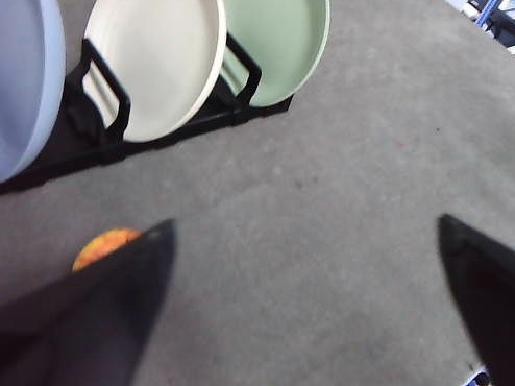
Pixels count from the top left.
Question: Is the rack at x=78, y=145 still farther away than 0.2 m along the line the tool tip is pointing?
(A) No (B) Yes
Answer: B

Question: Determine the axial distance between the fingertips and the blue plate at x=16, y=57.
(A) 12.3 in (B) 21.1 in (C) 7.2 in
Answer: A

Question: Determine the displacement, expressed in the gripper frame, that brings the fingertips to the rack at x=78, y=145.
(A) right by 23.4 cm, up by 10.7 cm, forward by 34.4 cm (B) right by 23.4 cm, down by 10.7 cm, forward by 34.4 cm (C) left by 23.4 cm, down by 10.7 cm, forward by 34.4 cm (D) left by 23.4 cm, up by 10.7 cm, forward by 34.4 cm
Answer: C

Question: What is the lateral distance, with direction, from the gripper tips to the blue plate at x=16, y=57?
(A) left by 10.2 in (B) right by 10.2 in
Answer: A

